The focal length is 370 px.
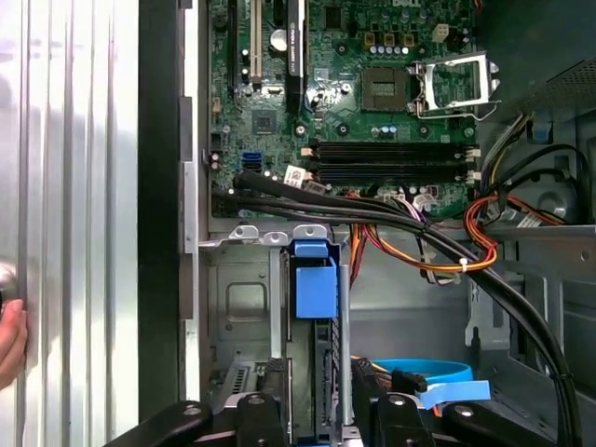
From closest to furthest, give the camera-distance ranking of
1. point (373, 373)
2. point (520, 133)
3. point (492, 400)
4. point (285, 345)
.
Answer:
point (373, 373)
point (285, 345)
point (492, 400)
point (520, 133)

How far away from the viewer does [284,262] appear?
20.3 cm

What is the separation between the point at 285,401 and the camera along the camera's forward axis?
0.113 meters

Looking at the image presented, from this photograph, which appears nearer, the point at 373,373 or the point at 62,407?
the point at 373,373

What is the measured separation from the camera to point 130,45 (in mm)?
342

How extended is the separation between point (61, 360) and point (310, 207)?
27.6cm

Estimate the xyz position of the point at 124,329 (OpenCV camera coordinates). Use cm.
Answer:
(-16.1, 9.4, 33.8)

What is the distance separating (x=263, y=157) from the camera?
0.331 meters

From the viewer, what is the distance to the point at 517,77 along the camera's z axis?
29.5cm

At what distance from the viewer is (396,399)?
108mm

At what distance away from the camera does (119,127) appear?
1.117 ft

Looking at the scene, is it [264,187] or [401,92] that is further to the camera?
[401,92]

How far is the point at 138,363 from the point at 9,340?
22.2 cm

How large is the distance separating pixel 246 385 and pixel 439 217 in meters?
0.221

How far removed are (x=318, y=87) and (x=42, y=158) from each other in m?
0.265

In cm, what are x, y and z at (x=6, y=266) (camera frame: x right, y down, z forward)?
(-26.9, 3.6, 33.5)

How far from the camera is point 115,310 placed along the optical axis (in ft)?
1.111
